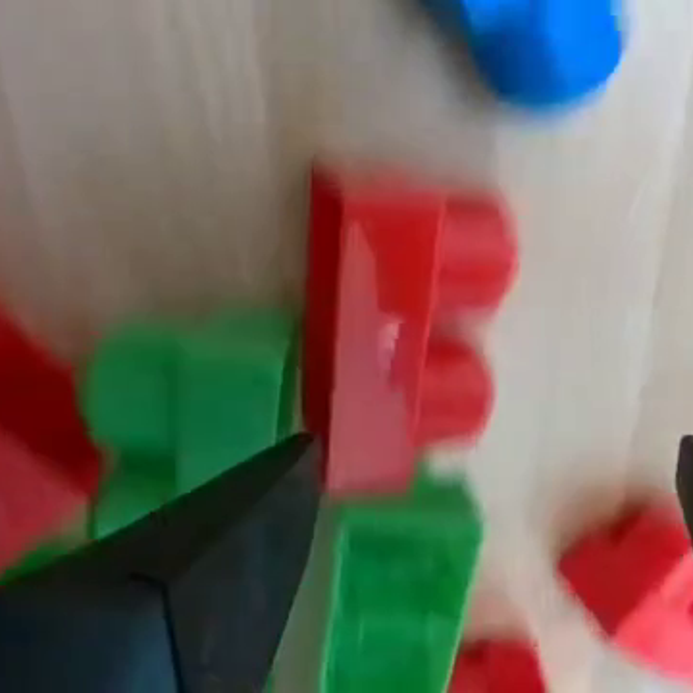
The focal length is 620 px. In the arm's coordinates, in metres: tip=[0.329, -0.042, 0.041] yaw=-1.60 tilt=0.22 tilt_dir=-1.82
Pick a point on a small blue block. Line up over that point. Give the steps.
Small blue block: at (543, 47)
Going straight down, the gripper lands at: (471, 400)
Gap right in the image: about 0.011 m
Gap up in the image: about 0.066 m
Image right, in the arm's axes = (cos(yaw), sin(yaw)) = (cos(-1.60), sin(-1.60)) = (-0.029, -1.000)
Image up, in the arm's axes = (-sin(yaw), cos(yaw)) = (1.000, -0.029)
Move = gap right * image right + gap up * image up = 0.011 * (-0.029, -1.000) + 0.066 * (1.000, -0.029) = (0.066, -0.013) m
Goal = tip + move = (0.329, -0.042) + (0.066, -0.013) = (0.395, -0.055) m
Length of the move = sqrt(0.066^2 + (-0.013)^2) = 0.067 m
Lined up before moving (within 0.02 m)? 0.067 >= 0.02, so no
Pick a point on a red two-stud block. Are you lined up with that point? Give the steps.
Red two-stud block: at (378, 357)
Going straight down, the gripper lands at: (471, 400)
Gap right in the image: about -0.019 m
Gap up in the image: about 0.013 m
Image right, in the arm's axes = (cos(yaw), sin(yaw)) = (cos(-1.60), sin(-1.60)) = (-0.029, -1.000)
Image up, in the arm's axes = (-sin(yaw), cos(yaw)) = (1.000, -0.029)
Move = gap right * image right + gap up * image up = -0.019 * (-0.029, -1.000) + 0.013 * (1.000, -0.029) = (0.014, 0.019) m
Goal = tip + move = (0.329, -0.042) + (0.014, 0.019) = (0.343, -0.023) m
Length of the move = sqrt(0.014^2 + 0.019^2) = 0.024 m
Lined up (within 0.02 m)? 0.024 >= 0.02, so no
